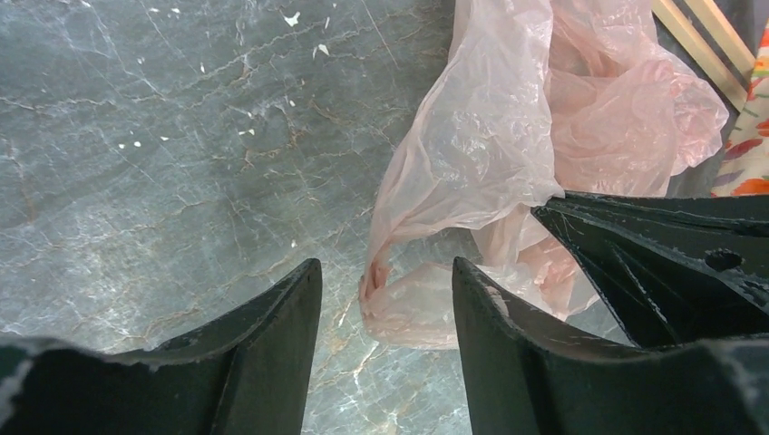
Horizontally, the pink trash bag at column 564, row 106 is offset from the gripper to the right.
In the pointing direction, the distance still to close between the jaws and the pink trash bag at column 564, row 106 is 5 in.
